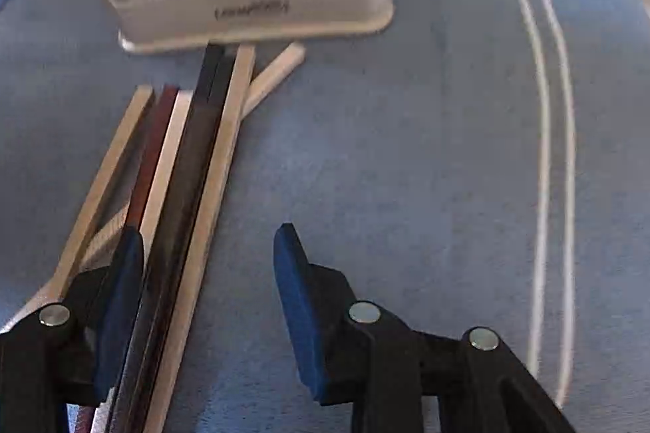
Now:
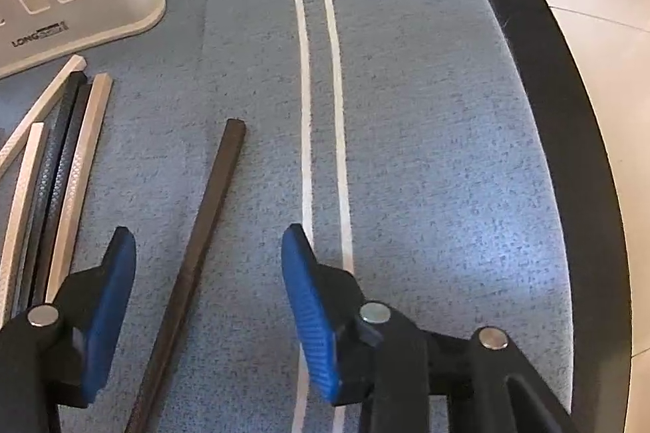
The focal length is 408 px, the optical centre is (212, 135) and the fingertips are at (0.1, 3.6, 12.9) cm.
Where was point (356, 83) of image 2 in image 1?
[584, 141]
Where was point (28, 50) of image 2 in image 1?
[228, 24]
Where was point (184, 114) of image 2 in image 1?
[429, 136]
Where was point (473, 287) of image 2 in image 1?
[649, 358]
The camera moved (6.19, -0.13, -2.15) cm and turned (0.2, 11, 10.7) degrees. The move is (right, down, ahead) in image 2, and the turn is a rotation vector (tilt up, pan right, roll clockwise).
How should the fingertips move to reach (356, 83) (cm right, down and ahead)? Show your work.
Same point in image 1: (584, 141)
Lens distortion: too large to triangulate
Depth by eye ≈ 15.5 cm
Right of the camera ≈ 5.8 cm
Down from the camera ≈ -2.1 cm
From the fingertips = (right, down, depth) - fingertips = (5.8, -2.1, 15.5) - (0.1, 3.6, 12.9) = (5.7, -5.7, 2.6) cm
Would the fingertips close on that exact spot? no
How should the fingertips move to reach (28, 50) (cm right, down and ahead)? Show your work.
Same point in image 1: (228, 24)
Lens distortion: too large to triangulate
Depth by eye ≈ 19.4 cm
Right of the camera ≈ -9.6 cm
Down from the camera ≈ -4.4 cm
From the fingertips = (right, down, depth) - fingertips = (-9.6, -4.4, 19.4) - (0.1, 3.6, 12.9) = (-9.7, -8.0, 6.5) cm
Would the fingertips close on that exact spot? no
